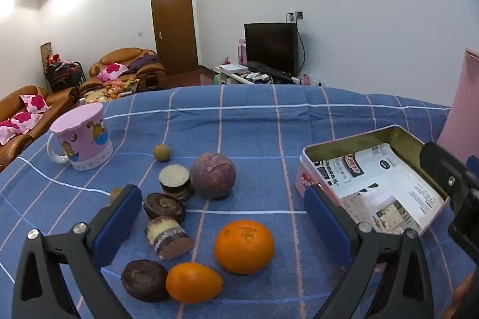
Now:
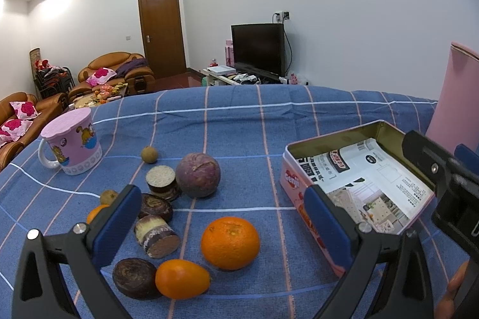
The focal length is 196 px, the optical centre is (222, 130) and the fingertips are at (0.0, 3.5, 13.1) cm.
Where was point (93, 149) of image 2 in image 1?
[103, 145]
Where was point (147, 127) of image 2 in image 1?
[160, 124]
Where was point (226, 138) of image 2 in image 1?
[241, 138]
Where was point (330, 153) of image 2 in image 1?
[346, 157]
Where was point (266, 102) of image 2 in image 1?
[282, 103]
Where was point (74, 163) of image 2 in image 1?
[83, 159]
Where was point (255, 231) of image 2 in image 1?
[270, 236]
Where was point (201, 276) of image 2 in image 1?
[212, 280]
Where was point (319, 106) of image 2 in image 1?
[335, 109]
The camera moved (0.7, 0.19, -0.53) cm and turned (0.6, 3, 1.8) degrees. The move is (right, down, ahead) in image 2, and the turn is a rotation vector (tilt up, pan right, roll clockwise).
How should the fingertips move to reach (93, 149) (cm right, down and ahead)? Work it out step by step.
In image 1: (103, 145)
Lens distortion: too large to triangulate
Estimated depth ≈ 26.7 cm
Right of the camera ≈ -20.9 cm
Down from the camera ≈ 3.0 cm
From the fingertips = (right, down, depth) - fingertips = (-20.9, 3.0, 26.7) - (0.0, 3.5, 13.1) = (-20.9, -0.5, 13.6) cm
Would the fingertips close on that exact spot? no
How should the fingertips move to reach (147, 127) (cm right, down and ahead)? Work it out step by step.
In image 1: (160, 124)
Lens distortion: small
With the camera's turn undone = (160, 124) rotated by (-0.6, -3, -1.8) degrees = (148, 128)
Disparity in x = 148 - 147 = 1 px, too small to triangulate
Estimated depth ≈ 32.5 cm
Right of the camera ≈ -13.0 cm
Down from the camera ≈ -0.6 cm
From the fingertips = (right, down, depth) - fingertips = (-13.0, -0.6, 32.5) - (0.0, 3.5, 13.1) = (-13.0, -4.1, 19.4) cm
Would the fingertips close on that exact spot? no
